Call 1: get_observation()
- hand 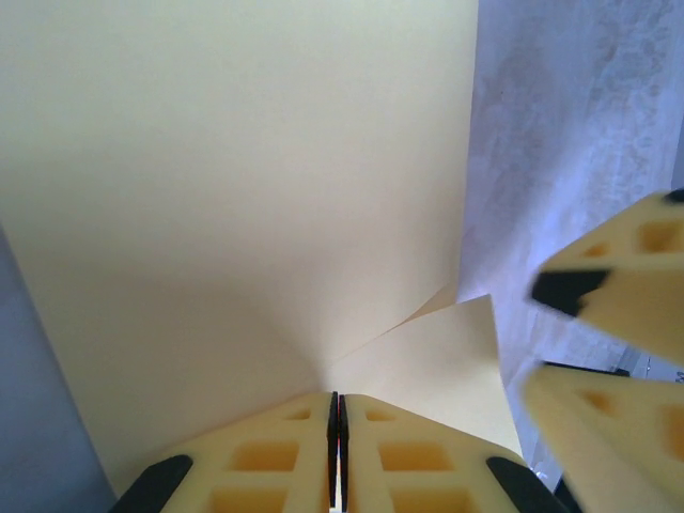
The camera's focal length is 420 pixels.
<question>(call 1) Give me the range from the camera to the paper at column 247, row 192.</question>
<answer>approximately 0.072 metres</answer>
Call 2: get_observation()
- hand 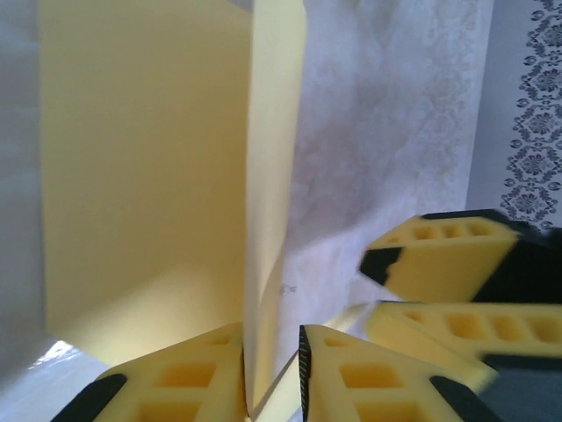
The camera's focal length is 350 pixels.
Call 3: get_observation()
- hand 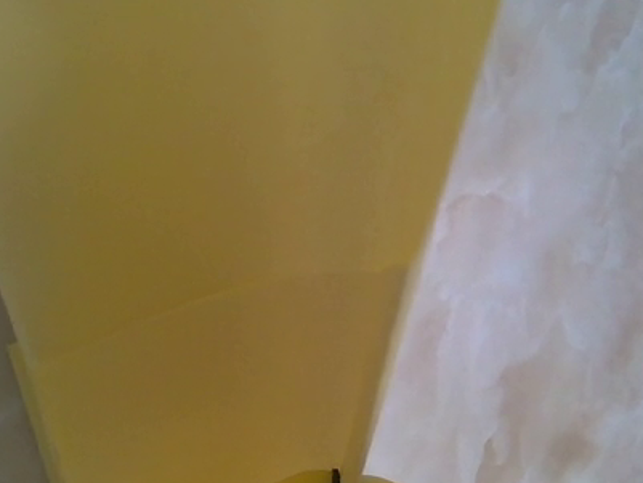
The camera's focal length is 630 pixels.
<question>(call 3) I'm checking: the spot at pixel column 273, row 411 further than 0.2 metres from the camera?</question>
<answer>no</answer>
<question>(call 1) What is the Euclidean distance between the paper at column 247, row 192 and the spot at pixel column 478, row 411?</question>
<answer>approximately 0.104 metres</answer>
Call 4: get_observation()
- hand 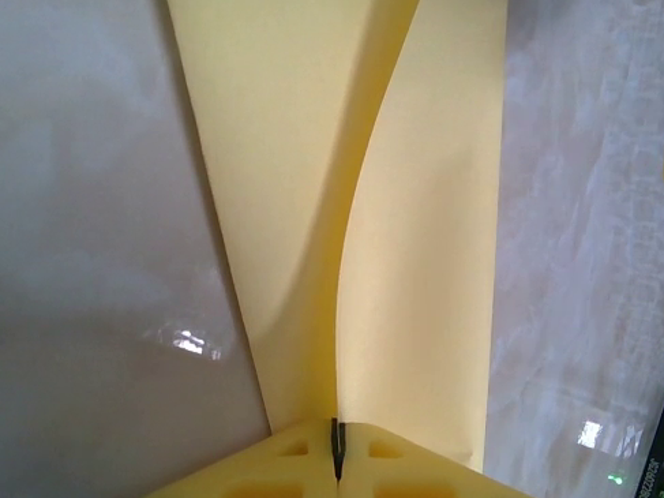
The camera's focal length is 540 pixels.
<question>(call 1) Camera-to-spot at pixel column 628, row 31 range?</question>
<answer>approximately 0.221 metres</answer>
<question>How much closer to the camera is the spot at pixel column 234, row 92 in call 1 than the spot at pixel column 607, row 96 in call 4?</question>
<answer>0.139 metres</answer>
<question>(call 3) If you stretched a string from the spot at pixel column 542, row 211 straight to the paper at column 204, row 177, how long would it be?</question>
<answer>approximately 0.088 metres</answer>
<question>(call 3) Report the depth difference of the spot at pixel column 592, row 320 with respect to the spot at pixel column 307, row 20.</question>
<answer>approximately 0.070 metres</answer>
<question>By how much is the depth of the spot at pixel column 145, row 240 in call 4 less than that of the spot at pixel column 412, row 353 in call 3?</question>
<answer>0.060 metres</answer>
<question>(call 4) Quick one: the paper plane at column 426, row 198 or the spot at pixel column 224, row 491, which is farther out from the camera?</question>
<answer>the paper plane at column 426, row 198</answer>
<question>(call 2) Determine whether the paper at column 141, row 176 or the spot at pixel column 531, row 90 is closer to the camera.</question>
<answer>the paper at column 141, row 176</answer>
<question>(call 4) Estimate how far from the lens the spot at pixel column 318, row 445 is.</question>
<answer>approximately 0.081 metres</answer>
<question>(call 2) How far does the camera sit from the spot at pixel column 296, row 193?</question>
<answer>approximately 0.166 metres</answer>
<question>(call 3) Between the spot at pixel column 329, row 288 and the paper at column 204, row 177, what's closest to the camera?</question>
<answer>the paper at column 204, row 177</answer>
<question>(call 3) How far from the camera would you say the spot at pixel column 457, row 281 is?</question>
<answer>approximately 0.133 metres</answer>
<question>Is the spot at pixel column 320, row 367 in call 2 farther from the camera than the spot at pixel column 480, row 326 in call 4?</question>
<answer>no</answer>
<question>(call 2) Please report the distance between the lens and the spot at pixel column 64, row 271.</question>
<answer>approximately 0.090 metres</answer>
